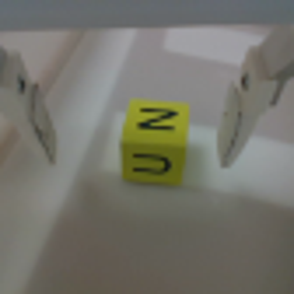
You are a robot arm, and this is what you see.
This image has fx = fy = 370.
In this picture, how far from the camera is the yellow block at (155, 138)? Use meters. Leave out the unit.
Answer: 0.200
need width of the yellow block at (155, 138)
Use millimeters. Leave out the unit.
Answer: 32
